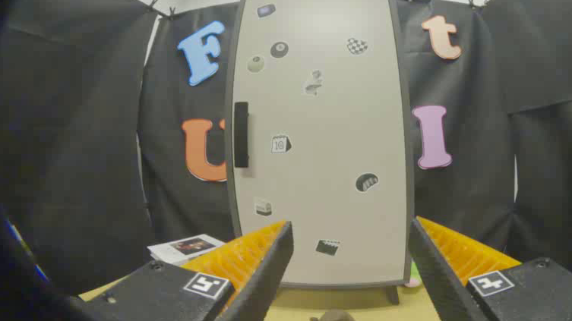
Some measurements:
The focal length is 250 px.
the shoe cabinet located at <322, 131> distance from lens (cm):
49.4
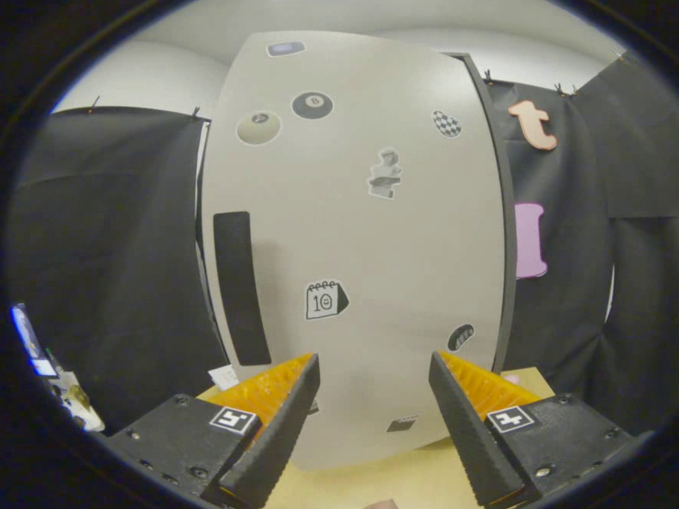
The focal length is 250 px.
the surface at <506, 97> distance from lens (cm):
66.3
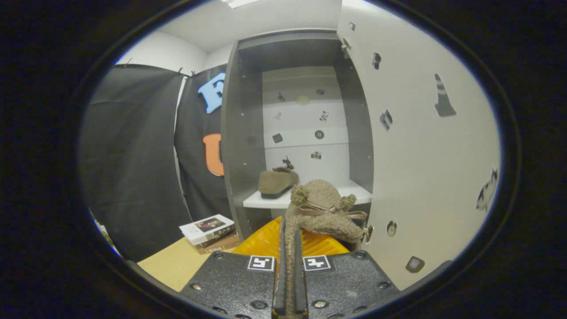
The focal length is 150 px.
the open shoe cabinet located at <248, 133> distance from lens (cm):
43.9
